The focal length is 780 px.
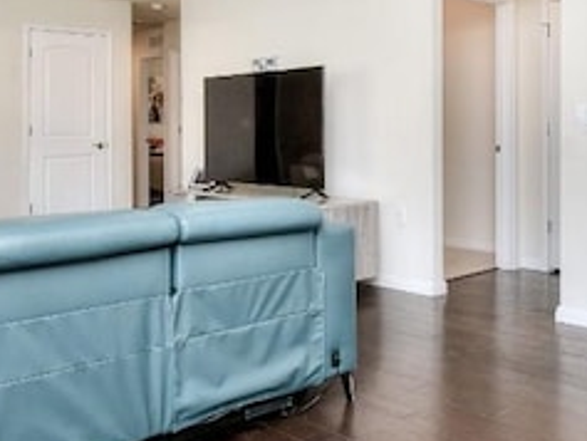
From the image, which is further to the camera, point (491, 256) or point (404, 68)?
point (491, 256)

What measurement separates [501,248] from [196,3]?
3.42 meters

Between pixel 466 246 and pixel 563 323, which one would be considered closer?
pixel 563 323

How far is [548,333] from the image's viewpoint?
422 centimetres

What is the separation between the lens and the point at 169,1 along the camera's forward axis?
7.97 metres

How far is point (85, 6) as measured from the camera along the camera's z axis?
781 cm

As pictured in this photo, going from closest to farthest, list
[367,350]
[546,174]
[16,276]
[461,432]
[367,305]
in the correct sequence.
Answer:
1. [16,276]
2. [461,432]
3. [367,350]
4. [367,305]
5. [546,174]

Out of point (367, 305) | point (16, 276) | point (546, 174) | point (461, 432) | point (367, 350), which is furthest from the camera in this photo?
point (546, 174)

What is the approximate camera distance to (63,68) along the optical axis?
774cm

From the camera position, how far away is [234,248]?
9.18ft

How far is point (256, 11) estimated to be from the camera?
628 cm

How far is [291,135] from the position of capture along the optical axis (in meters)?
5.71

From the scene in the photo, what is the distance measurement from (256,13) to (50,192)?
2.88 m

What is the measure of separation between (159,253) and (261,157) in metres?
3.36

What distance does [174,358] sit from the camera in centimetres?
269

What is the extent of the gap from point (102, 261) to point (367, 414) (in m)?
1.29

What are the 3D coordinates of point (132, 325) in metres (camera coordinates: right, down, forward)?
(-0.50, 0.33, 2.58)

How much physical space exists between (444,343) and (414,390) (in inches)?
29.8

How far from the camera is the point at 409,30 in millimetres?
5089

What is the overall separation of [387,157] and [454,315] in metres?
1.28

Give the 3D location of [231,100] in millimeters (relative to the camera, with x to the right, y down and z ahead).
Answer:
(-474, -963, 6164)

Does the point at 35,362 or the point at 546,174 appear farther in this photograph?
the point at 546,174

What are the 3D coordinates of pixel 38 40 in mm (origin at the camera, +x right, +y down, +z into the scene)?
(-2406, -1731, 7542)
